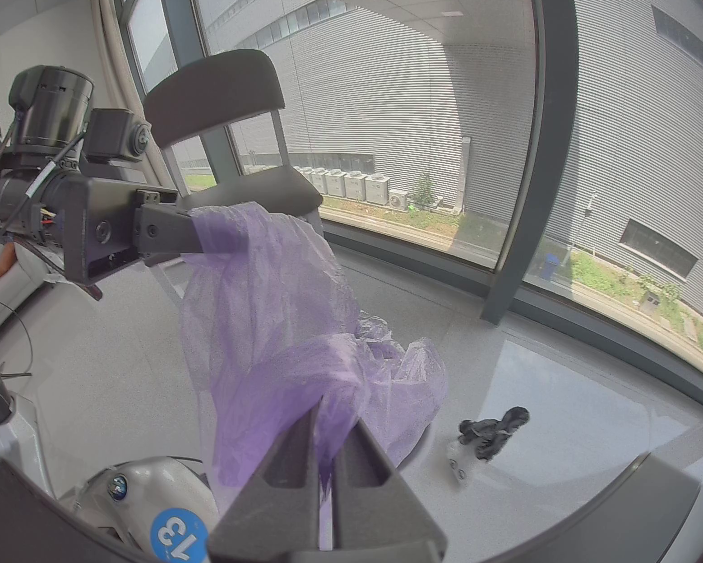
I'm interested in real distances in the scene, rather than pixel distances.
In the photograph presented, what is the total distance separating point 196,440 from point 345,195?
1.00 metres

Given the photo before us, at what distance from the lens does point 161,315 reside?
0.80 m

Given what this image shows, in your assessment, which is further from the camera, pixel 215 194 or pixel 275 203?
pixel 215 194

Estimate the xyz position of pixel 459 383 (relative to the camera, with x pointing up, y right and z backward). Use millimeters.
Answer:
(-261, 285, -563)

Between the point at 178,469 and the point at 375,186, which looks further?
the point at 375,186

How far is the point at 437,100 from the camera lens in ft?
1.76

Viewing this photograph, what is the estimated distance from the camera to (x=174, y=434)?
1.547ft

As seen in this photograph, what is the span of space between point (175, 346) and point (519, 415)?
1006 mm

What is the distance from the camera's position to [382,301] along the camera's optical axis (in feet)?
2.59

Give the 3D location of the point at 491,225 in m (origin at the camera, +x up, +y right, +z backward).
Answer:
(0.172, 0.441, -0.673)

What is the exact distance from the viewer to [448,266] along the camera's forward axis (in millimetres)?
800

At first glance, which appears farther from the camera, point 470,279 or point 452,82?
point 470,279

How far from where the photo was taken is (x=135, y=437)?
44.0cm

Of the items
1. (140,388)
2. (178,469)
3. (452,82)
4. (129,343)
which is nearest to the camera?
(178,469)

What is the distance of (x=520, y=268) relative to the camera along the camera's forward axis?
1.727ft

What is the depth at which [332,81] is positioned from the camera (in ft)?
2.12

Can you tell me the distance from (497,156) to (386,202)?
41.6 centimetres

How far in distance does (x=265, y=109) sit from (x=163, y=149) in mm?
317

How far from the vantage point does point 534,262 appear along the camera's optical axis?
645 mm

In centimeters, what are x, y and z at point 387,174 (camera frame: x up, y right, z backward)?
(37.5, 13.2, -78.2)

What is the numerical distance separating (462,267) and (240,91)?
2.878 ft

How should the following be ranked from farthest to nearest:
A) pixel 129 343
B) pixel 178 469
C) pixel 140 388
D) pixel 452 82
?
pixel 129 343 → pixel 140 388 → pixel 452 82 → pixel 178 469

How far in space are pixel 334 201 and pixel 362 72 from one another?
0.54 metres
